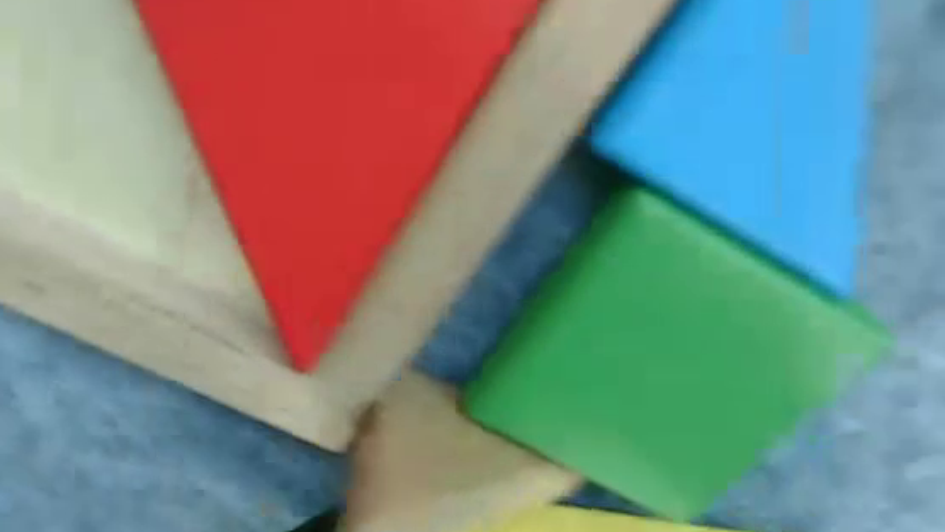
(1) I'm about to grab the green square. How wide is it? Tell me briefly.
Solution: It measures about 1.4 inches.
